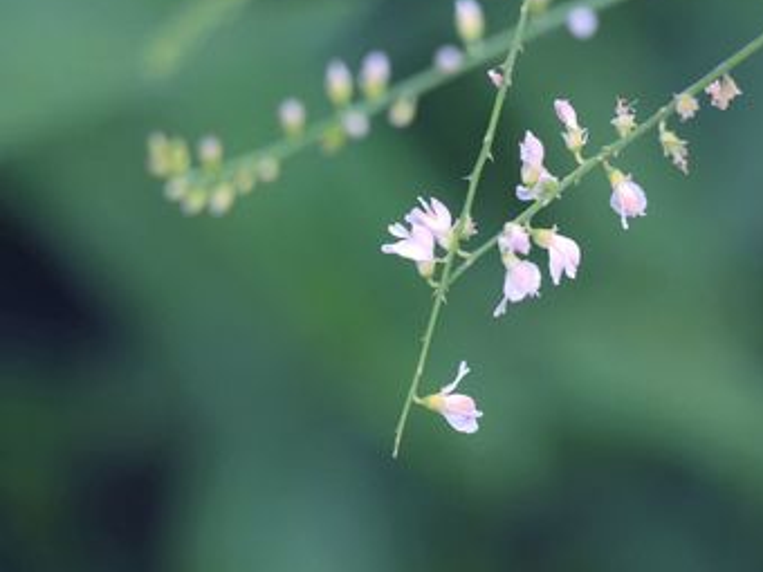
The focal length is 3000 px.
Give me the range from the camera to the tiny white blossom at (456, 404). (in centimetres) Leave out the unit.
=> 34.5
Give me the range from the camera to the green stem at (692, 88). (in centimetres) Leave out the unit.
=> 35.0
Give me the range from the camera to the pink flower at (532, 169). (in centimetres) Leave out the unit.
=> 34.5
Give me the range from the camera to the flower cluster at (346, 106). (in centimetres) Leave out the unit.
=> 39.9
Give me the range from the camera to point (721, 254). (in centimetres) Leave out the unit.
=> 69.0
Give me the range from the camera to point (281, 306). (in centimetres) Leave out the unit.
=> 65.6
